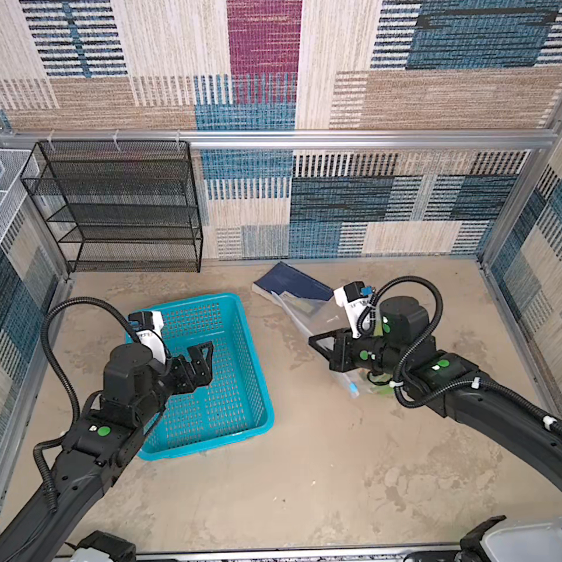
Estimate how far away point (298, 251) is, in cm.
124.8
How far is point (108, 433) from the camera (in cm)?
56.7
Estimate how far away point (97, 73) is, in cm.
85.6
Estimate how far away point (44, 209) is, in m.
1.111
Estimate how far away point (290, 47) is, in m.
0.827
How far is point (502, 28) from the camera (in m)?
0.813
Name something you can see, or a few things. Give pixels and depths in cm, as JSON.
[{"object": "black wire shelf rack", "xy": [109, 206], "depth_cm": 112.0}]
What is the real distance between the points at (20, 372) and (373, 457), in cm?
82.8
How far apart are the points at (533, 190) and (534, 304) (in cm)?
27.2
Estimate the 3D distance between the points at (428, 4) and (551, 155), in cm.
45.2
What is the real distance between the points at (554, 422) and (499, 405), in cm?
5.8
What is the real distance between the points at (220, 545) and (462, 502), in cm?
45.7
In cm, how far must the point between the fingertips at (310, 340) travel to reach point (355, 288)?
13.8
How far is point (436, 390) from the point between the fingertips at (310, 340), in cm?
26.3
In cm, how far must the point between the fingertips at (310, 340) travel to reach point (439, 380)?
26.6
